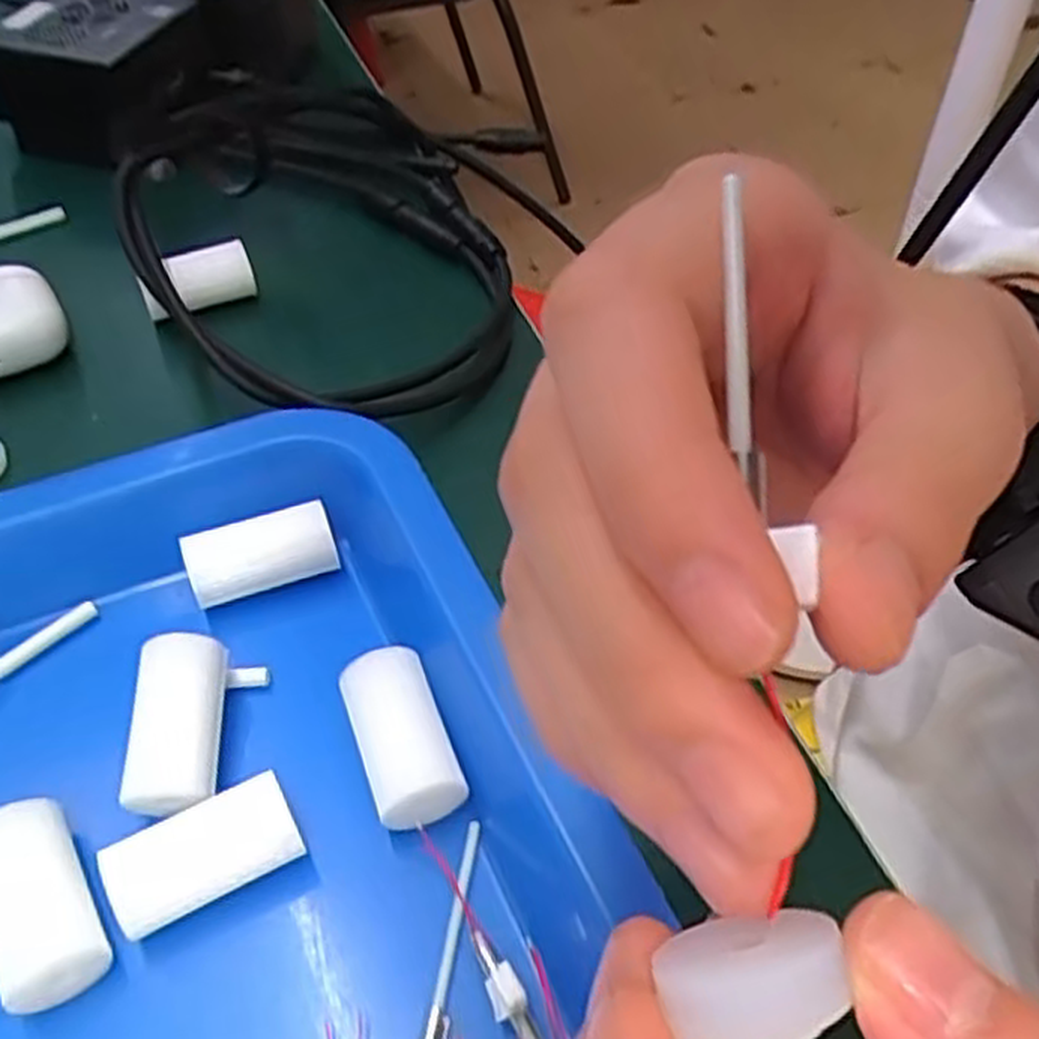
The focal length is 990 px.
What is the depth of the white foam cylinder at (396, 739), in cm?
23.7
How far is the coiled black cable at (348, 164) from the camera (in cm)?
37.4
